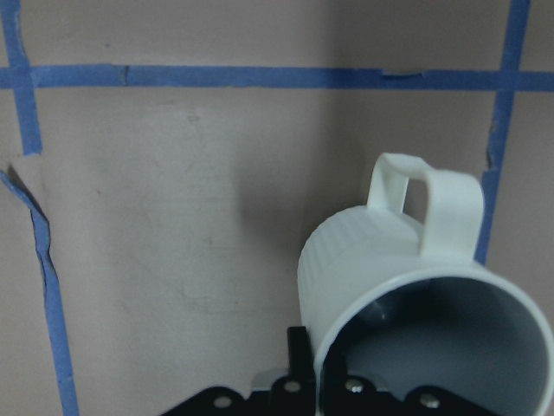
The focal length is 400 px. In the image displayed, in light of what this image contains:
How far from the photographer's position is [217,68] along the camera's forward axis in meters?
0.20

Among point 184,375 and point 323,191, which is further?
point 184,375

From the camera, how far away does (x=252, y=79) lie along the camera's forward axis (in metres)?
0.20

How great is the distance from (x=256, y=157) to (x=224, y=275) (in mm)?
69

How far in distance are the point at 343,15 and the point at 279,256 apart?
12.7 centimetres

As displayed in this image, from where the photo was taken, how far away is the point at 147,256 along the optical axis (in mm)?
220

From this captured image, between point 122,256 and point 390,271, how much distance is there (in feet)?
0.49

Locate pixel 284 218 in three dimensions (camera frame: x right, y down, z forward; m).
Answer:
(0.003, 0.005, 0.218)

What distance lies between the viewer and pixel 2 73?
192 mm

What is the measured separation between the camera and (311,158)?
209 mm

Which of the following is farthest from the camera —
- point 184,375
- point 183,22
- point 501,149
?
point 184,375

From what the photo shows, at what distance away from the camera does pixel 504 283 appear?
0.14 m

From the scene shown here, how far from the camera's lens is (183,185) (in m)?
0.21

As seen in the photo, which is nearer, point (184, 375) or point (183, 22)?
point (183, 22)

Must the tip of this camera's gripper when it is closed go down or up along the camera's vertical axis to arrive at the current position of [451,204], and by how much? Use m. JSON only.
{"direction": "up", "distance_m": 0.059}

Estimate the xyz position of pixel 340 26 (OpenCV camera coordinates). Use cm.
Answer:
(2.9, -8.7, 19.2)

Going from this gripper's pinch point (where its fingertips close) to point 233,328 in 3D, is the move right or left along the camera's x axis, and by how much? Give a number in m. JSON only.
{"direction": "left", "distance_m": 0.039}

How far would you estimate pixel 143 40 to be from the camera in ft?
0.62

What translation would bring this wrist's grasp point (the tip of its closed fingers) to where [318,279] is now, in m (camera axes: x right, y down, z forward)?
(0.004, -0.028, 0.009)

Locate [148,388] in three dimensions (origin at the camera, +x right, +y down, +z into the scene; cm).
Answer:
(-7.9, 10.9, 24.4)

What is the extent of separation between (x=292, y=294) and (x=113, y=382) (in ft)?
0.40

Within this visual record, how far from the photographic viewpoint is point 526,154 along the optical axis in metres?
0.21

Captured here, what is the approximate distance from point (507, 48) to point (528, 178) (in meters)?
0.07

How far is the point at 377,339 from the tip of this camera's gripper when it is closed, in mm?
65

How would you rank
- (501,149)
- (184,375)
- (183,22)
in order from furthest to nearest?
(184,375) → (501,149) → (183,22)

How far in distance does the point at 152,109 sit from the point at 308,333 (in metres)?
0.13

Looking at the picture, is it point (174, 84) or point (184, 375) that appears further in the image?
point (184, 375)
